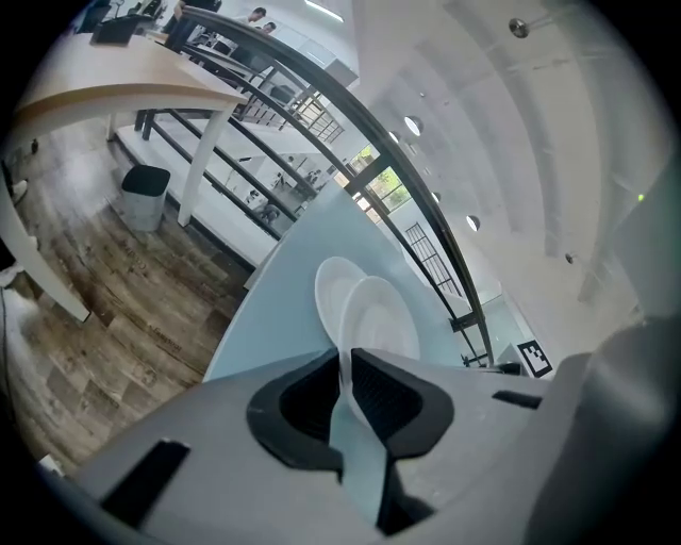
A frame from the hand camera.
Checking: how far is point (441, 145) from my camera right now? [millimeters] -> 3815 mm.
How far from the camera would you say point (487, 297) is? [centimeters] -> 406.4 cm.
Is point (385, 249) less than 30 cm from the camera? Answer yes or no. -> No.
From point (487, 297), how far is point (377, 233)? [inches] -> 229.0 in.
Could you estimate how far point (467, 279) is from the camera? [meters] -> 0.884 m.
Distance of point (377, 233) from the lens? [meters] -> 0.548 m.
